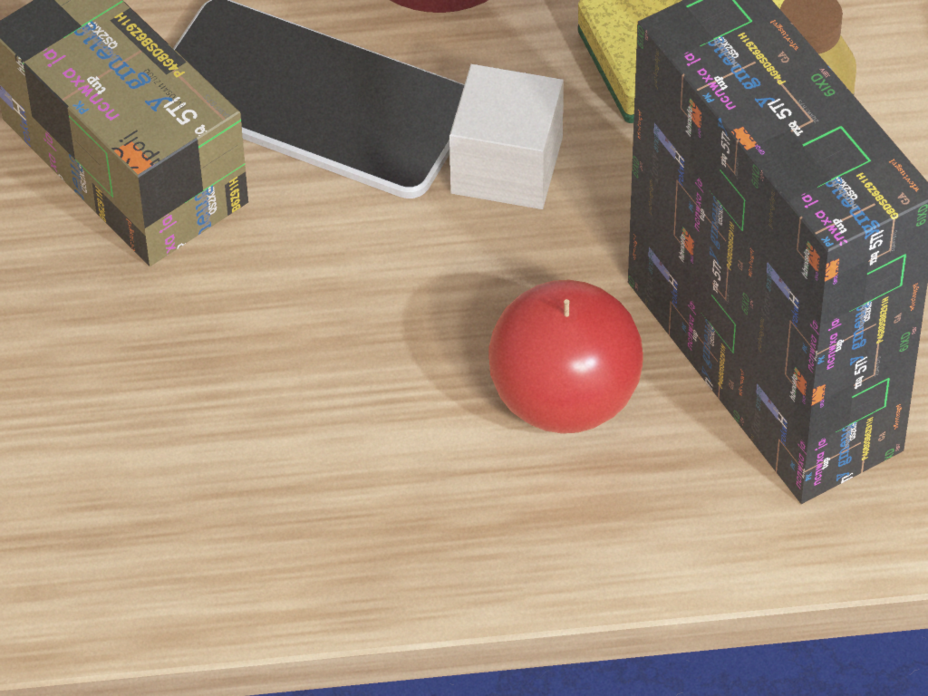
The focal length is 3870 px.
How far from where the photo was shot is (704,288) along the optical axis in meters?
1.82

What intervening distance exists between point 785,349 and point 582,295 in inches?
4.41

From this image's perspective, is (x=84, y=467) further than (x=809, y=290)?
Yes

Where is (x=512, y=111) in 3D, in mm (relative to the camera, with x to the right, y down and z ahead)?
(24, -117, 1917)

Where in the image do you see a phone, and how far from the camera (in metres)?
(325, 97), 1.974 metres

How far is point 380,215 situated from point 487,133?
0.240 ft

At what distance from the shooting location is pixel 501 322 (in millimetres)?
1835

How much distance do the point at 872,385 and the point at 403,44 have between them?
356 millimetres

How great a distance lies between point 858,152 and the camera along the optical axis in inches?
67.11

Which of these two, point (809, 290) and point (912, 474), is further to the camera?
point (912, 474)

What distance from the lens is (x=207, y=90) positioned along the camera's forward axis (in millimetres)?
1894

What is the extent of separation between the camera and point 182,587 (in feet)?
5.94

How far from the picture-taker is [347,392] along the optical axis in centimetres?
187.6

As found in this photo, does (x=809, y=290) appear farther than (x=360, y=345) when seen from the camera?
No

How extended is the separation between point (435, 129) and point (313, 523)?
0.24 metres

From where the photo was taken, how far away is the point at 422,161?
6.393 feet

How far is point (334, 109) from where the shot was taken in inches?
77.54

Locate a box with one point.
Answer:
(777, 237)

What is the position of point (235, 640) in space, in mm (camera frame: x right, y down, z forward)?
(-106, 136, 1794)
